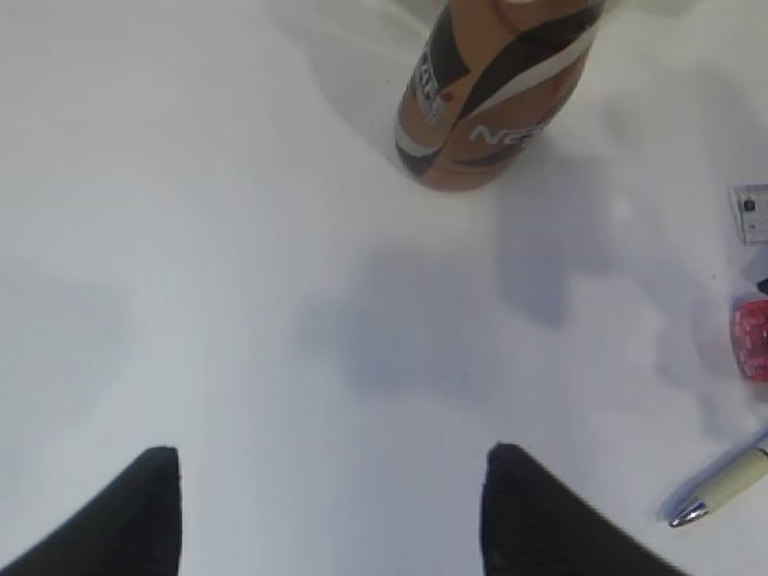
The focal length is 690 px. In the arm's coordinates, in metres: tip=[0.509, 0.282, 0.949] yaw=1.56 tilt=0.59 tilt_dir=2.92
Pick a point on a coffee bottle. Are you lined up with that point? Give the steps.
Coffee bottle: at (489, 98)
Going straight down, the gripper lands at: (270, 475)
Gap right in the picture ~ 0.070 m
Gap up in the picture ~ 0.132 m
Picture right, in the arm's axes = (cos(yaw), sin(yaw)) = (cos(1.56), sin(1.56)) = (0.011, 1.000)
Picture up, in the arm's axes = (-sin(yaw), cos(yaw)) = (-1.000, 0.011)
Move = gap right * picture right + gap up * picture up = 0.070 * (0.011, 1.000) + 0.132 * (-1.000, 0.011) = (-0.131, 0.071) m
New position = tip + move = (0.509, 0.282) + (-0.131, 0.071) = (0.378, 0.353) m
Distance to move = sqrt((-0.131)**2 + 0.071**2) = 0.149 m
Lined up (within 0.02 m)? 0.149 >= 0.02, so no
